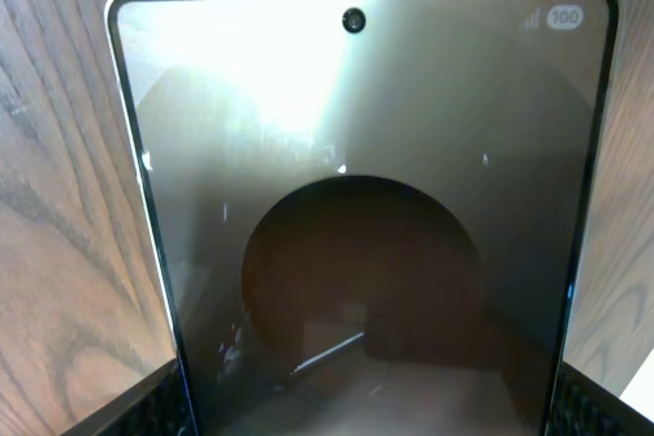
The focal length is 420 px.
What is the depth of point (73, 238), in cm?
21.0
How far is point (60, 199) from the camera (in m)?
0.20
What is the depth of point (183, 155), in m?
0.07
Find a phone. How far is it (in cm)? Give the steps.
Location: (364, 132)
Edge pixels: (152, 234), (581, 234)
Span in pixels = 581 - 152 = 429 px
Physical span ≈ 7.8 cm
Depth = focal length · physical span / span in pixels = 420 · 7.8 / 429 = 7.6 cm
